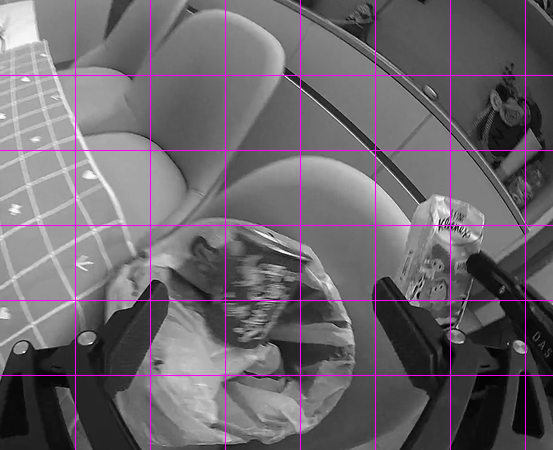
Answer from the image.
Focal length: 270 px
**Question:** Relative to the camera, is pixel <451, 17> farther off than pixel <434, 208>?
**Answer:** yes

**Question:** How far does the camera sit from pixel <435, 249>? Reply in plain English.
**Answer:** The depth of pixel <435, 249> is 17.5 centimeters.

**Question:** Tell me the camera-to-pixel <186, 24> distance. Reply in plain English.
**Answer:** Pixel <186, 24> sits 53.4 centimeters from the camera.

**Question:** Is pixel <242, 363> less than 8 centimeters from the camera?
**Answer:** no

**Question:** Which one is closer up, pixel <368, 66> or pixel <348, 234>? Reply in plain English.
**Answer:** Between pixel <348, 234> and pixel <368, 66>, the nearer to the camera turns out to be pixel <348, 234>.

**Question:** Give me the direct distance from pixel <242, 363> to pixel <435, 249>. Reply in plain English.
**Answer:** The vector from pixel <242, 363> to pixel <435, 249> has a length of 16.6 centimeters.

